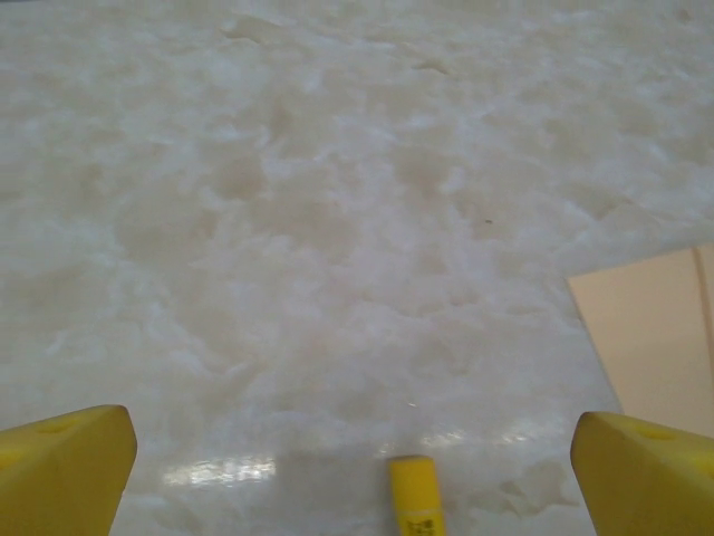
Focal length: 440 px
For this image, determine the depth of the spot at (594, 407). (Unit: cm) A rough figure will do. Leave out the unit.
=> 27
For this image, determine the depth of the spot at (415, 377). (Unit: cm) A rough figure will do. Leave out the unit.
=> 27
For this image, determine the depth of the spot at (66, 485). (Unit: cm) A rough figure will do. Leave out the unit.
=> 7
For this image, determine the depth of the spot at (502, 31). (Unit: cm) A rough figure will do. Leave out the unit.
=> 37
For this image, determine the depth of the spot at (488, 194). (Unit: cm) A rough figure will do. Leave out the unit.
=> 31
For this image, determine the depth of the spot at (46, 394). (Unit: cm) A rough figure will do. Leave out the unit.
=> 27
